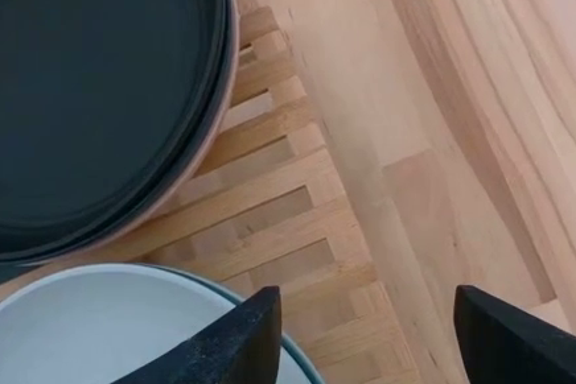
how far to strafe and how far to raise or lower to aim at the dark plate @ <66, 73>
Answer: Left: 0.139 metres, up: 0.054 metres.
How far forward is the dark plate @ <66, 73>, measured from the fingertips along where the gripper points?
Answer: 0.122 metres.
